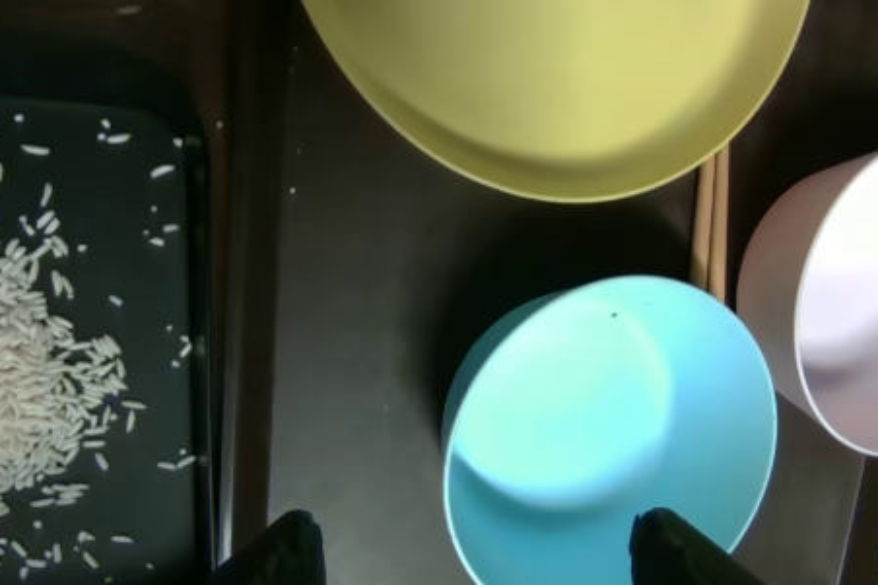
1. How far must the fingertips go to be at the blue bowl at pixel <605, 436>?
around 6.5 in
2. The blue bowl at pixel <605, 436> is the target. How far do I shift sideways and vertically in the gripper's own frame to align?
right: 2.1 in, down: 3.2 in
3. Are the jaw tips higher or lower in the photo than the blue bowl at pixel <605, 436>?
lower
